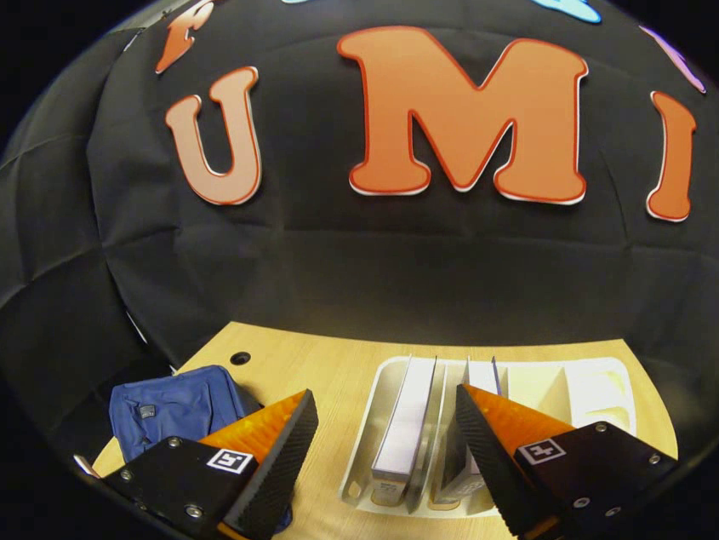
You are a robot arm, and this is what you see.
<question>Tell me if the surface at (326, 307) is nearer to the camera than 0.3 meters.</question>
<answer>no</answer>
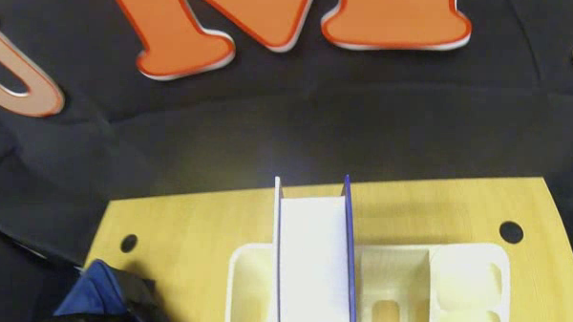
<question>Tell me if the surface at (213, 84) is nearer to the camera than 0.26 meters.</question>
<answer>no</answer>
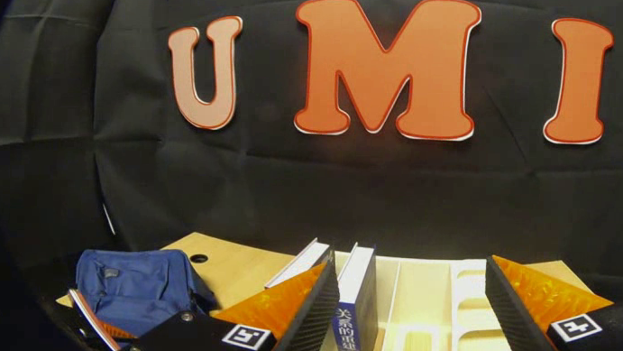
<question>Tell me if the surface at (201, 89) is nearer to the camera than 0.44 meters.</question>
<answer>no</answer>
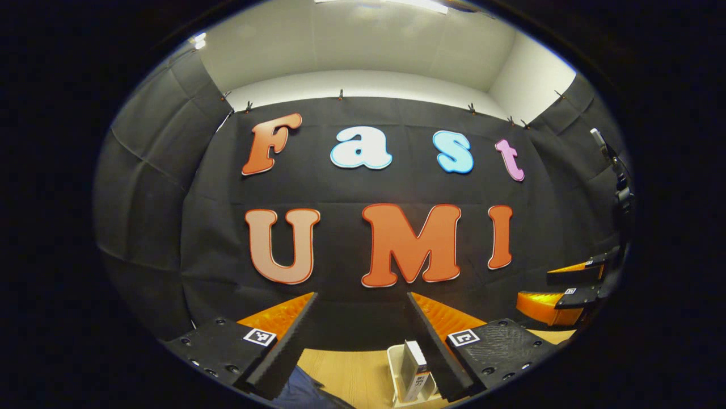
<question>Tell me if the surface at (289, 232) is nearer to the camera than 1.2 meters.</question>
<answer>yes</answer>
